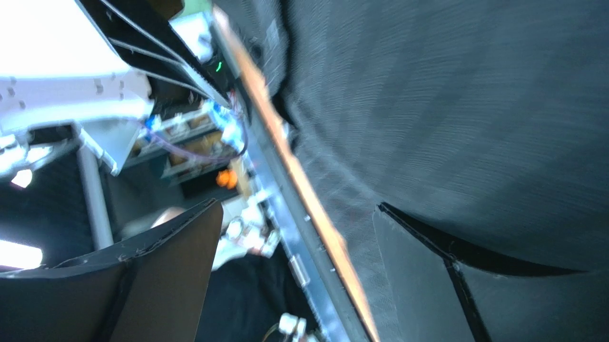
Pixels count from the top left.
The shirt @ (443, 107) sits 8.0 cm from the gripper's fingertips.
